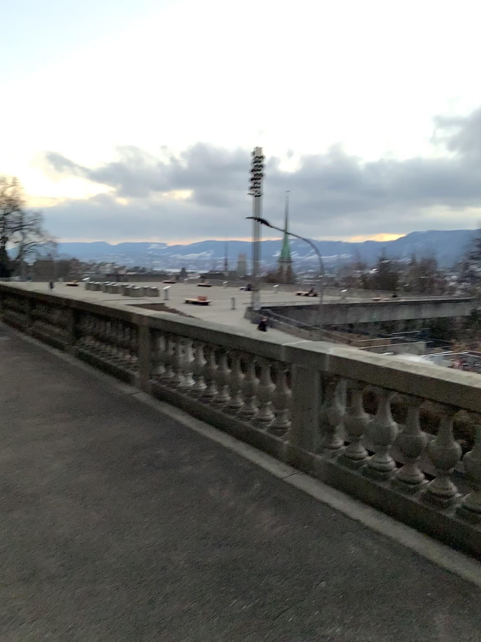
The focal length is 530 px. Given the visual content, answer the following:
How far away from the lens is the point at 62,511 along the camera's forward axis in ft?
12.0

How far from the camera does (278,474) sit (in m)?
4.49

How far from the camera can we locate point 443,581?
3.03m

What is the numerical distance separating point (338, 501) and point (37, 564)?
2119 mm

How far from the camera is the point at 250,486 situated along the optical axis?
422cm

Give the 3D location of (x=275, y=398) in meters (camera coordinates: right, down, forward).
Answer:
(0.33, 0.77, 4.85)

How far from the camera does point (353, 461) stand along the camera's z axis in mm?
4109

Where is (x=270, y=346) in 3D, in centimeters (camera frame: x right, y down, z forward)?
(28, 29, 477)

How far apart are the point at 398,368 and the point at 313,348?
827mm

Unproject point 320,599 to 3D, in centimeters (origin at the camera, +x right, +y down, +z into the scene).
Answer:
(43, 151, 282)

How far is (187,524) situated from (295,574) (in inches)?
33.5

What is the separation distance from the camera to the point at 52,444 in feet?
16.0

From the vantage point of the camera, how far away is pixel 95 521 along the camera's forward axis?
3527 millimetres

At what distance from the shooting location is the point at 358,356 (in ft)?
13.1

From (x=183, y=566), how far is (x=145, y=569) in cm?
21

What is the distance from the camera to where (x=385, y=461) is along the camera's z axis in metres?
3.78
